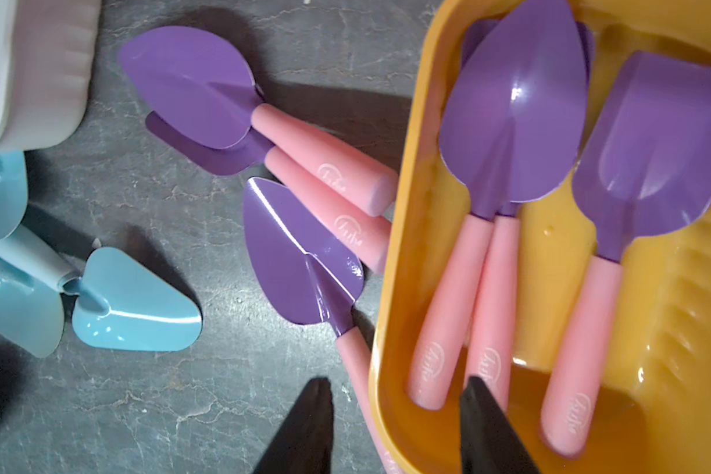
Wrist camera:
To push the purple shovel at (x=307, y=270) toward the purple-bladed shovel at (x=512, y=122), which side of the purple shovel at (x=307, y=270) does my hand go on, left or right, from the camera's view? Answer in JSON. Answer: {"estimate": "left"}
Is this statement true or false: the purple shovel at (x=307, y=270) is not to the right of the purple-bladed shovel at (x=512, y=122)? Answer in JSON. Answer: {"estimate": "true"}
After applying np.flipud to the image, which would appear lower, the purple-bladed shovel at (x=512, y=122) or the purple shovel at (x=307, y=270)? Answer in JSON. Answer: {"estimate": "the purple-bladed shovel"}
